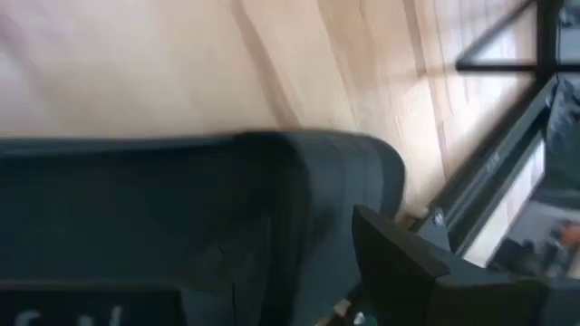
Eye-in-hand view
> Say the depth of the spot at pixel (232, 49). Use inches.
approx. 5.8 inches
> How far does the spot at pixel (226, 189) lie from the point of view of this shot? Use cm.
approx. 14.9 centimetres
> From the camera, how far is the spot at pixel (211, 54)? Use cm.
approx. 14.2 centimetres
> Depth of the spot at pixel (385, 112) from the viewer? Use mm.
approx. 226 millimetres
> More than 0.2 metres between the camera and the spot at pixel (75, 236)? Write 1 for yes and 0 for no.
0
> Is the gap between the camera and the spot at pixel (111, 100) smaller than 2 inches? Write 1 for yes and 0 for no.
0
